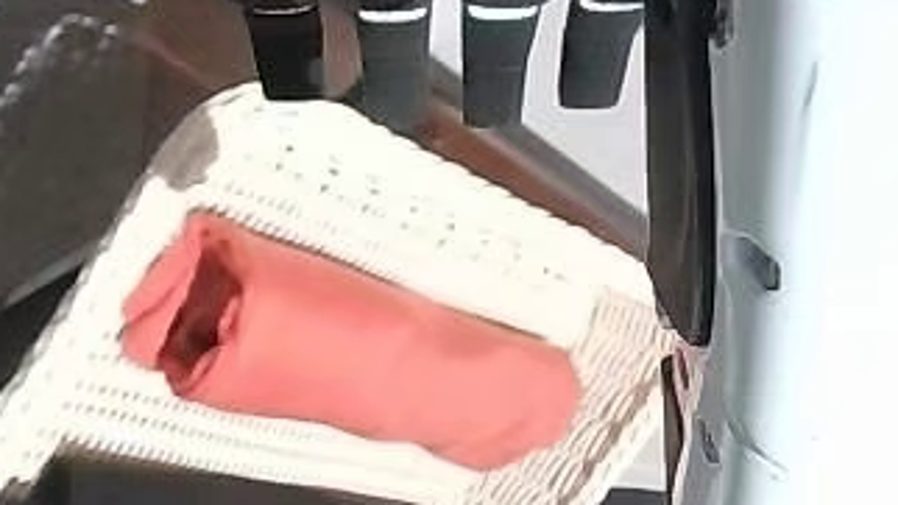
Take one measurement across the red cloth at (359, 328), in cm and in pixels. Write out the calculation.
True size ≈ 6.3 cm
Edges: (325, 421), (378, 278)
Size in pixels = √((378 - 325)² + (421 - 278)²) = 153 px
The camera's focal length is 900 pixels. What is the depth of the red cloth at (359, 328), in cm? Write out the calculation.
Depth = focal length × true size / size in pixels = 900 × 6.3 / 153 = 37.1 cm
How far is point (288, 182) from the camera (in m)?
0.370
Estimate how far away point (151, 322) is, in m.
0.346
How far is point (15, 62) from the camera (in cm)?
60.7
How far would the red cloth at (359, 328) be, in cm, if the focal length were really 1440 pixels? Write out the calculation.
Depth = focal length × true size / size in pixels = 1440 × 6.3 / 153 = 59.3 cm
